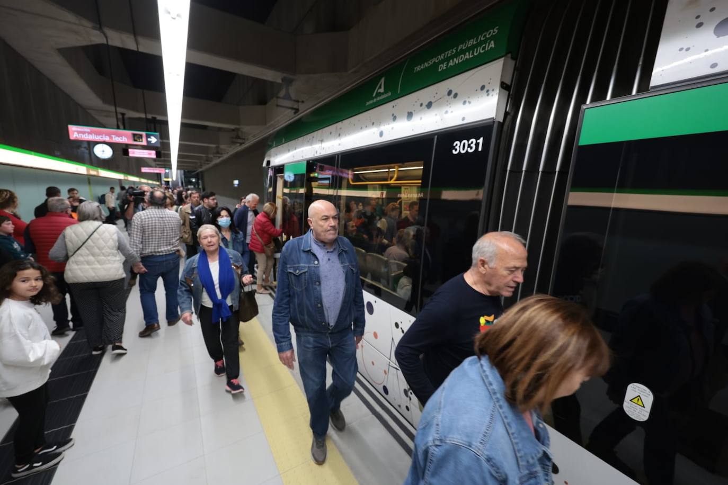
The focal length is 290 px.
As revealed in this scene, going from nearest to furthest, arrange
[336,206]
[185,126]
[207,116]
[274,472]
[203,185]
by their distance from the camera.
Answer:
[274,472] → [336,206] → [207,116] → [185,126] → [203,185]

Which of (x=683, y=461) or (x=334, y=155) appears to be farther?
(x=334, y=155)

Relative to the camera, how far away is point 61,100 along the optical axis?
724cm

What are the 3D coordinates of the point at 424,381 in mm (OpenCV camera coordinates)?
(291, 674, 1407)

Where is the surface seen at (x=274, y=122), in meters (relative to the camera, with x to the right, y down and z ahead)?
(-2.16, -2.88, 6.98)

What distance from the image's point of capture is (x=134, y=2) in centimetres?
363

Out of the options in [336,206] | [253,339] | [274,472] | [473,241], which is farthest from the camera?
[253,339]

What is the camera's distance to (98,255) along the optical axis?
9.68ft

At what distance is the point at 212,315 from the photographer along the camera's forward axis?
264 cm

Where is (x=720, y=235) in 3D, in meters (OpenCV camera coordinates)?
(1.18, -0.02, 0.96)

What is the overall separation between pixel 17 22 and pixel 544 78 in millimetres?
6316

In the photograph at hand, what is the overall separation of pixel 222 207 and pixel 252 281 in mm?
2245

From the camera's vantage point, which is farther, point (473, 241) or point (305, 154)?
point (305, 154)

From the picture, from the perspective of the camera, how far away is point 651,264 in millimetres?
1104

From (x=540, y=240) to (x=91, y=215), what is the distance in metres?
3.99

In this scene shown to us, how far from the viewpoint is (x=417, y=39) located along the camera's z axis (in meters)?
2.74

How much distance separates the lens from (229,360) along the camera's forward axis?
2756mm

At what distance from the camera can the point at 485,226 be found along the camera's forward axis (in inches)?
66.4

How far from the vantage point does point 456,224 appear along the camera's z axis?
184 centimetres

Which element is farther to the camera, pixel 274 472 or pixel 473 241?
pixel 274 472

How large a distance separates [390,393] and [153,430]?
6.42 ft

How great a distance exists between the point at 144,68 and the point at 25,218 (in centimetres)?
634

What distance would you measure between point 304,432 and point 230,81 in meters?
12.6
